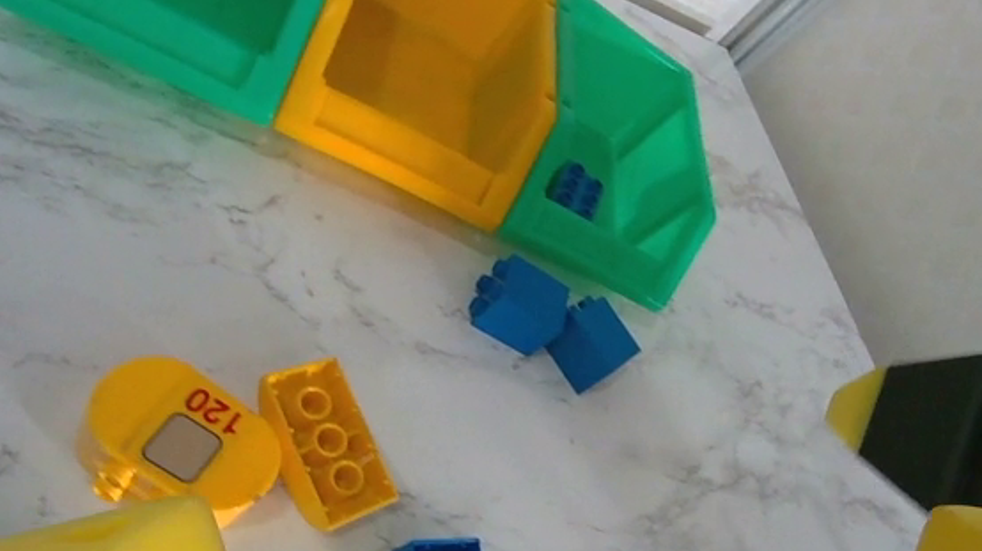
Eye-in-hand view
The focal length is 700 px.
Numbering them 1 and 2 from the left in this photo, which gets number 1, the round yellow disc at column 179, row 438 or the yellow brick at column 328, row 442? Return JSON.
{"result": "the round yellow disc"}
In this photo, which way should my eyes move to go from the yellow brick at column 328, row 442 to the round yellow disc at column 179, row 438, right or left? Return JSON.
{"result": "left"}
